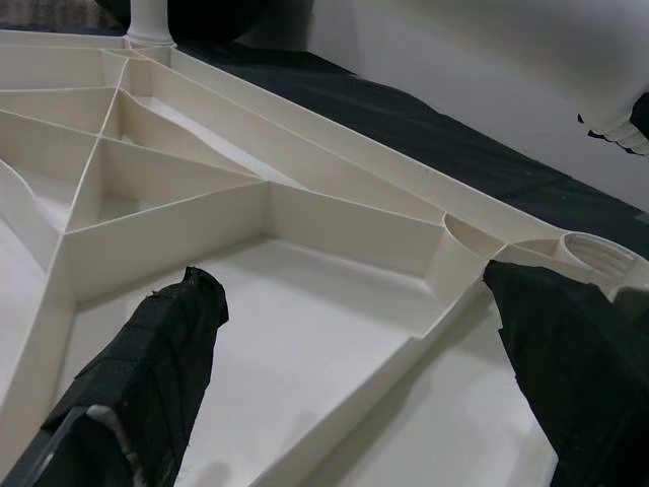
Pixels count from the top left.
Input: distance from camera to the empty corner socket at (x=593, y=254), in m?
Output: 0.223m
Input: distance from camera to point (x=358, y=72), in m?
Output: 0.781m
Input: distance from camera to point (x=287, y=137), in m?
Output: 0.310m
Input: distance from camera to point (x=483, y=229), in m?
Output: 0.227m
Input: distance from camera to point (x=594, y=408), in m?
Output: 0.066m
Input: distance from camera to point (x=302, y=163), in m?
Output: 0.302m
